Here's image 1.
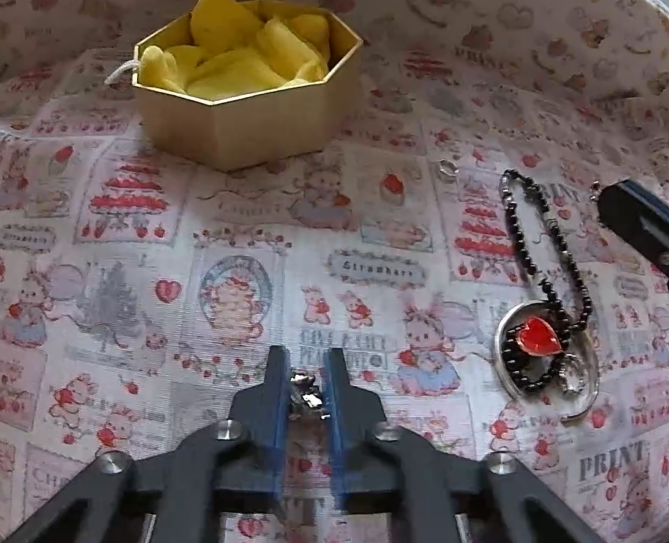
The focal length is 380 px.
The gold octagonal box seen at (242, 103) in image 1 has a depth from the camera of 5.5 in.
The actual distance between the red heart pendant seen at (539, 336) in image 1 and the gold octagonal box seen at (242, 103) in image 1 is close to 6.5 in.
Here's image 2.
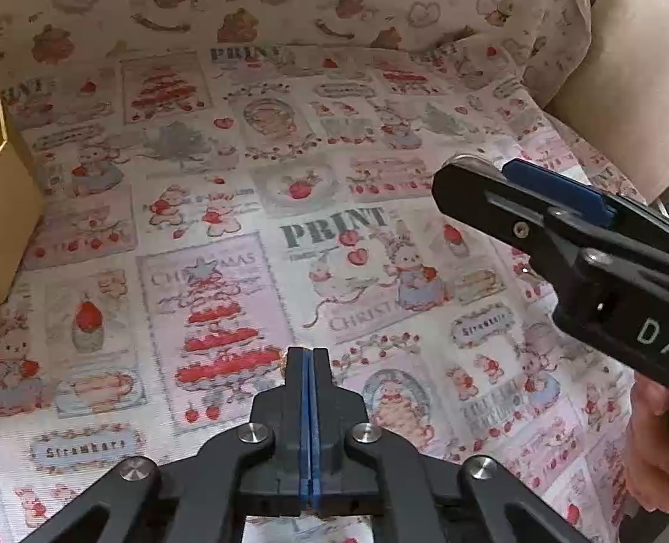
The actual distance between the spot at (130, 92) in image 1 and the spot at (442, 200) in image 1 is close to 8.1 in.
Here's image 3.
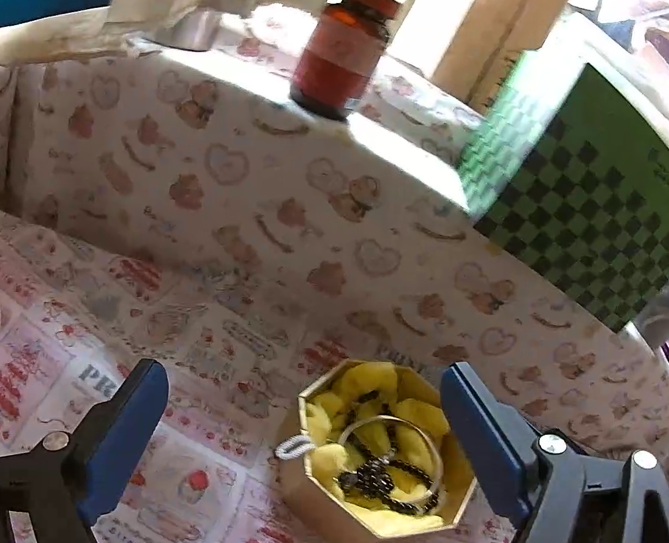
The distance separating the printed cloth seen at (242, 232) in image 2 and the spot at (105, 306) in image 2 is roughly 2.6 in.
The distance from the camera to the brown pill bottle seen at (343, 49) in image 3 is 8.9 in.
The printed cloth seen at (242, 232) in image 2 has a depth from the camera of 6.3 in.
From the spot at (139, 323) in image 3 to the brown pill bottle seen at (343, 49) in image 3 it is 9.5 in.
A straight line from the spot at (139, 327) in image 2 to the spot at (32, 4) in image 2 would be 8.2 in long.
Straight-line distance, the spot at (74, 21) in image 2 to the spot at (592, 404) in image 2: 15.2 in.
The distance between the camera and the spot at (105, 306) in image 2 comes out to 5.0 in.
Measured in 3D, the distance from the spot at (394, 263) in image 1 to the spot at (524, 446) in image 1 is 4.0 in.
